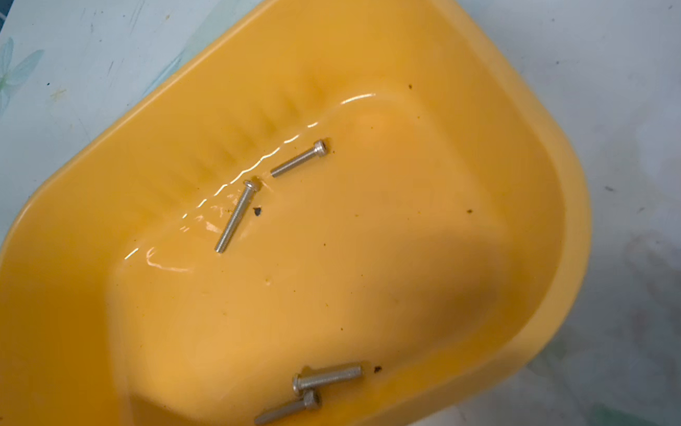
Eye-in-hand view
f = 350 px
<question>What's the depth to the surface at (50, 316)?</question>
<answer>roughly 18.2cm</answer>
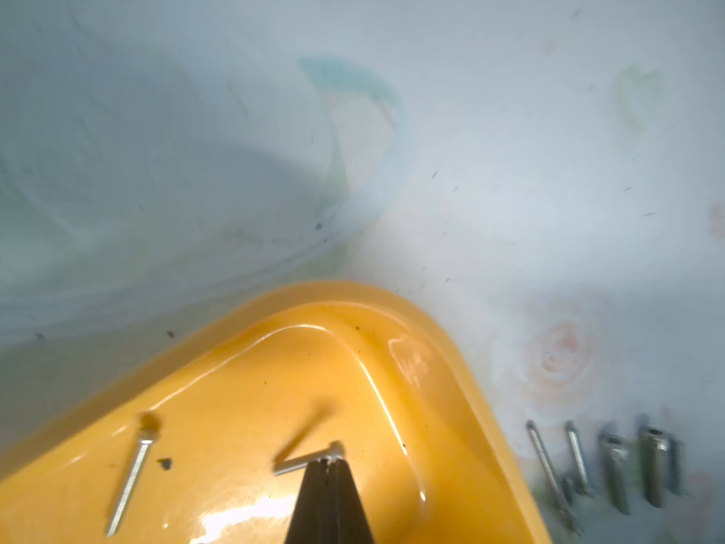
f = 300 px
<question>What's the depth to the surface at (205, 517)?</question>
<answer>roughly 12.3cm</answer>
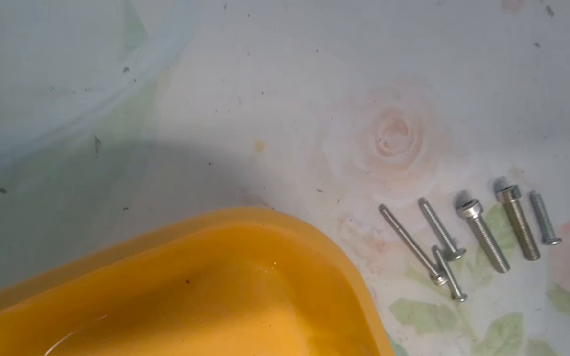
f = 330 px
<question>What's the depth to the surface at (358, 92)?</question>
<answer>roughly 21.8cm</answer>
